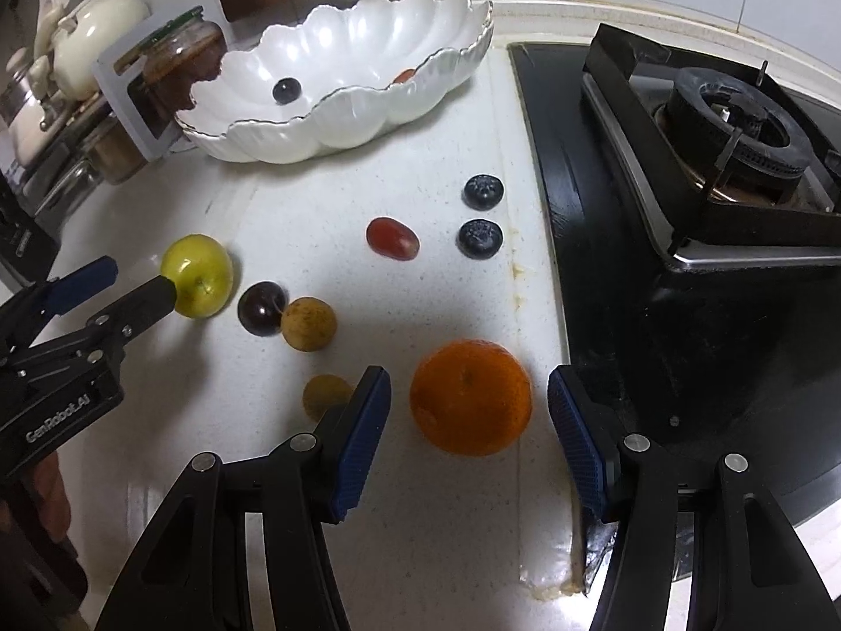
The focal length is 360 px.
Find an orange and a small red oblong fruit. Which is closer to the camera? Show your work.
Orange: at (468, 394), depth ≈ 11.4 cm
Small red oblong fruit: at (391, 239), depth ≈ 17.9 cm
Comparison: 11.4 < 17.9
Closer: orange
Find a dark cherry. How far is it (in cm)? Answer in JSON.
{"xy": [261, 305], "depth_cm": 15.4}
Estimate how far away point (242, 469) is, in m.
0.065
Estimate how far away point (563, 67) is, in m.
0.288
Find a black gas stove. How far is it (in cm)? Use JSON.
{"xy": [741, 241], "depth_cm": 14.1}
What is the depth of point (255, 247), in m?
0.202
